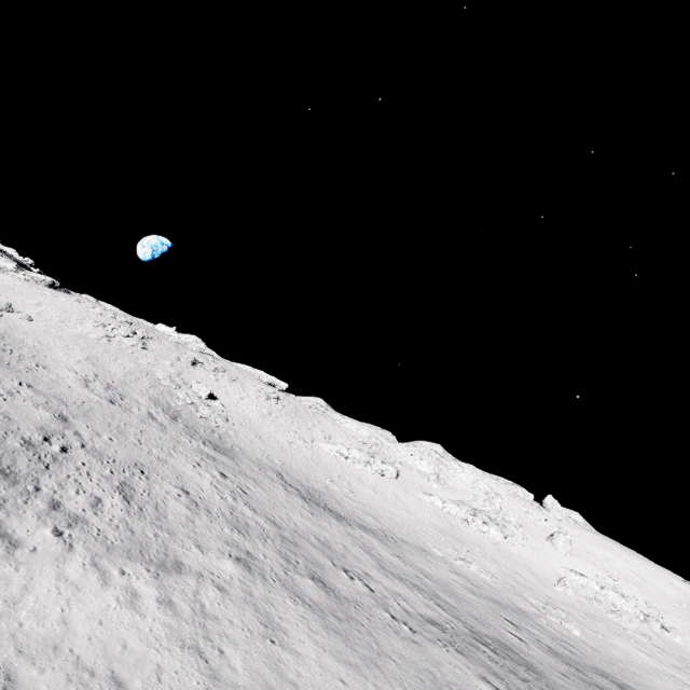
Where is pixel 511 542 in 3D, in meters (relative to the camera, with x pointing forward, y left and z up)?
(44.69, -21.58, -25.63)

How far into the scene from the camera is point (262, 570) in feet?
49.9

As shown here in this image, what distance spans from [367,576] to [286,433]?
29.1 metres

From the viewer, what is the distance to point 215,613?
37.5ft

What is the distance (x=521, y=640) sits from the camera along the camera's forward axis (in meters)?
22.5

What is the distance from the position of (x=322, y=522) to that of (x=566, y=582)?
31.9 metres

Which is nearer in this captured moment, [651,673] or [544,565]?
[651,673]

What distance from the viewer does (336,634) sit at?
43.0ft

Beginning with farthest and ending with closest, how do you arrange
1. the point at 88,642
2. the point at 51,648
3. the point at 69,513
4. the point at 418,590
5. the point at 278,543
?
the point at 418,590, the point at 278,543, the point at 69,513, the point at 88,642, the point at 51,648

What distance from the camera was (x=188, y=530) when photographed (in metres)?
15.5

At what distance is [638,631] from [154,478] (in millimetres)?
48226

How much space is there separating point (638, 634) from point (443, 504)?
21.5 metres

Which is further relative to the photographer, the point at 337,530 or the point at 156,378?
the point at 156,378

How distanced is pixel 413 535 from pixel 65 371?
36.4m

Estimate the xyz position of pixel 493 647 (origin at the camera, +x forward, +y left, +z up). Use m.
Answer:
(18.50, -7.95, -16.22)

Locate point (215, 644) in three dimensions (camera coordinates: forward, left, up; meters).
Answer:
(10.28, 3.87, -8.92)

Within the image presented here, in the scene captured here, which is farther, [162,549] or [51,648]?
[162,549]

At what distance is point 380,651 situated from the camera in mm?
13203

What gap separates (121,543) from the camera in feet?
41.7

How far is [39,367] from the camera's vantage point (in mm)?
26406

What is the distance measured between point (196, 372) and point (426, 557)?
36.3 meters

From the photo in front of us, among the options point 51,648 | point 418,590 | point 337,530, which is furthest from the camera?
point 337,530

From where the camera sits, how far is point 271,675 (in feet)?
33.0
